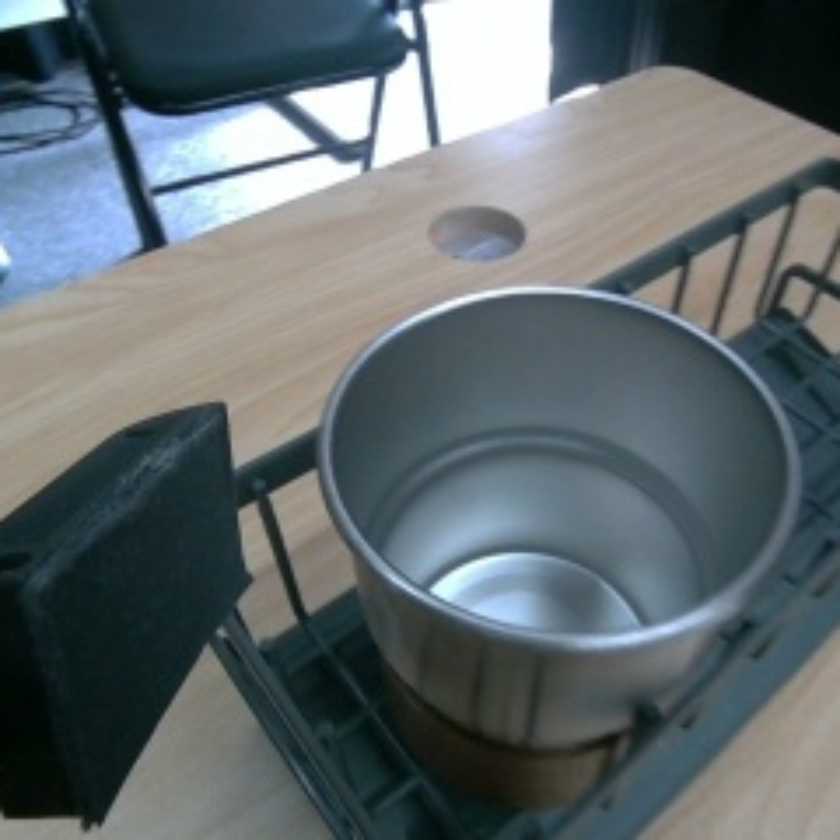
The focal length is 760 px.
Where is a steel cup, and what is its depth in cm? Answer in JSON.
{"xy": [554, 526], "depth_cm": 19.0}
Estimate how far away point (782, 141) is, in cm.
47.0
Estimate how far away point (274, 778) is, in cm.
20.9
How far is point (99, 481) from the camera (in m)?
0.07
